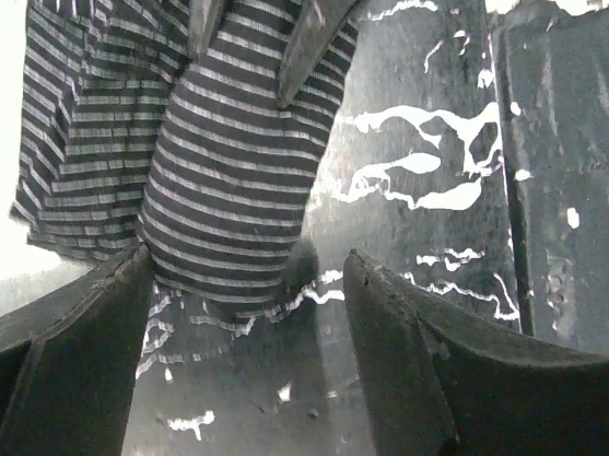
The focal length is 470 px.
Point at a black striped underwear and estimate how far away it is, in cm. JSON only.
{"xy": [171, 163], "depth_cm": 13.5}
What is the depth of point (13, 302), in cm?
16.0
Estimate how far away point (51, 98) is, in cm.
14.5
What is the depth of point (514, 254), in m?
0.187
